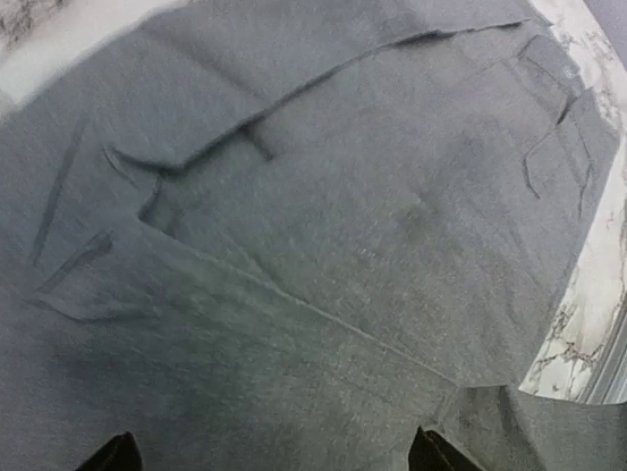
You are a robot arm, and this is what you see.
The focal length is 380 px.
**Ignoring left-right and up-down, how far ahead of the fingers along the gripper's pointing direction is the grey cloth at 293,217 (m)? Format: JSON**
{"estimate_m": 0.075}

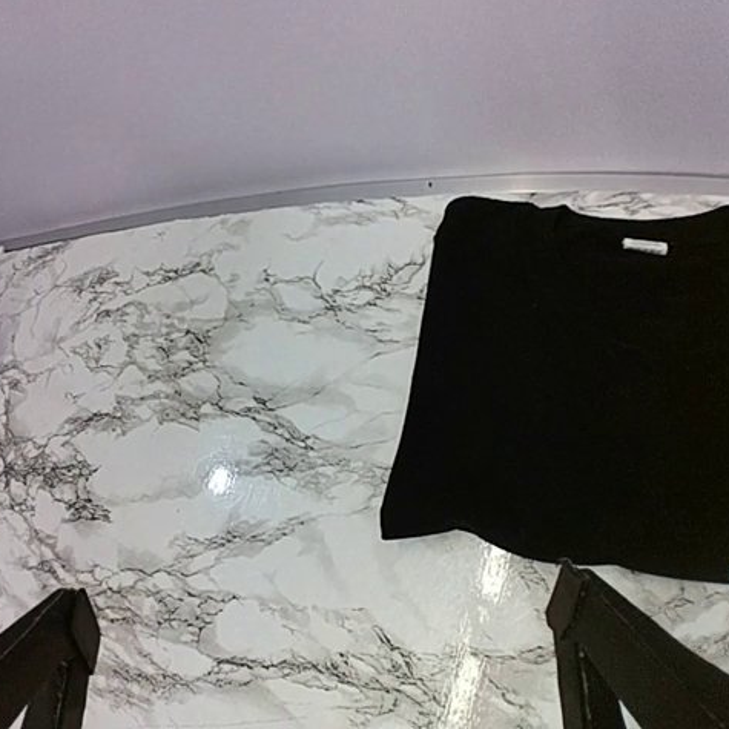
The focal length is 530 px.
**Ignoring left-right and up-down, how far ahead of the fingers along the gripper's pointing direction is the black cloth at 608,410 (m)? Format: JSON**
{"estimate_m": 0.172}

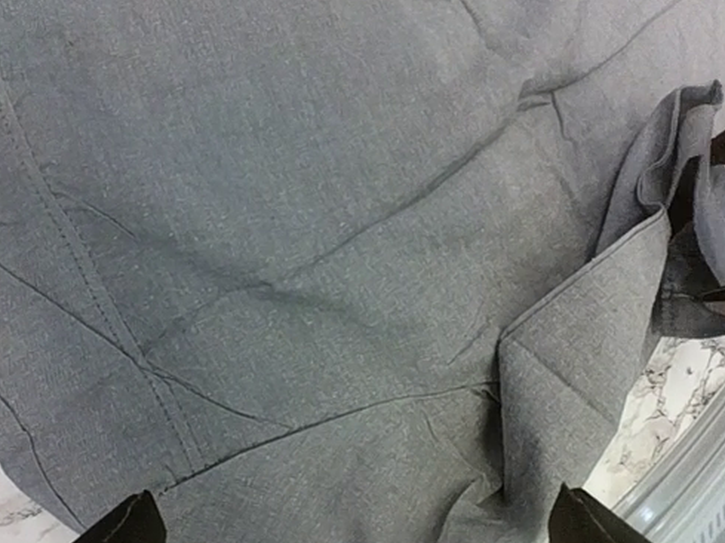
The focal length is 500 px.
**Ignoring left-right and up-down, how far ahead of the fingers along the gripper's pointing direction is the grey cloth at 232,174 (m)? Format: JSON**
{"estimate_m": 0.119}

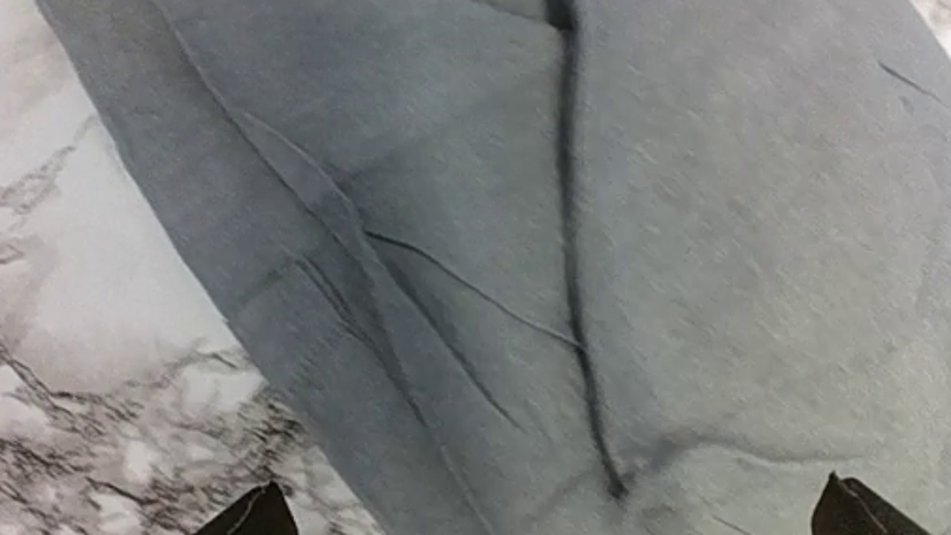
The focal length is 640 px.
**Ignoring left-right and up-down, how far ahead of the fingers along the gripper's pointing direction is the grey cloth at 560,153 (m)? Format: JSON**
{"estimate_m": 0.120}

